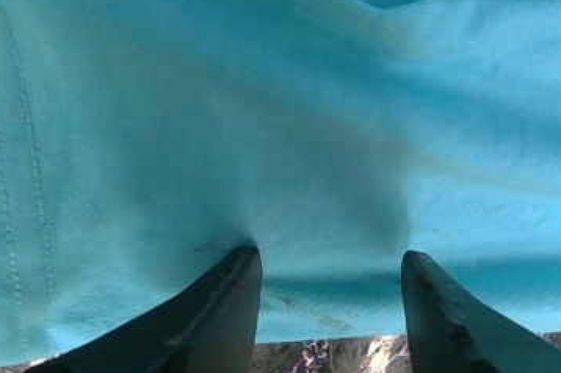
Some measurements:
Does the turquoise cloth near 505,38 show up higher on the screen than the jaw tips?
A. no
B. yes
B
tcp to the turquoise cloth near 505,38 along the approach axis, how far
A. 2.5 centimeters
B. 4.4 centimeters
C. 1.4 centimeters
A
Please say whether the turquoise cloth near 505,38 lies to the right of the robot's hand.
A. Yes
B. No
A
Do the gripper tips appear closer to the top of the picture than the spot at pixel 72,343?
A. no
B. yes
B
